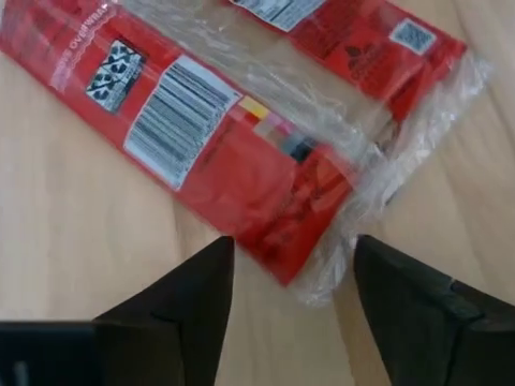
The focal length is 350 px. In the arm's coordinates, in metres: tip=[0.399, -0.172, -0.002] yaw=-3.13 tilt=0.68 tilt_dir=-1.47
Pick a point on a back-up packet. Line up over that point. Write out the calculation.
Back-up packet: at (255, 148)
Going straight down, the gripper lands at: (296, 257)
Offset right in the image ≈ -0.012 m
Offset up in the image ≈ 0.030 m
Image right, in the arm's axes = (cos(yaw), sin(yaw)) = (cos(-3.13), sin(-3.13)) = (-1.000, -0.012)
Image up, in the arm's axes = (-sin(yaw), cos(yaw)) = (0.012, -1.000)
Move = offset right × image right + offset up × image up = -0.012 × (-1.000, -0.012) + 0.030 × (0.012, -1.000) = (0.012, -0.030) m
Target = tip + move = (0.399, -0.172) + (0.012, -0.030) = (0.411, -0.202) m
Length of the move = √(0.012² + (-0.030)²) = 0.032 m
Already lined up (within 0.02 m)? 0.032 ≥ 0.02, so no
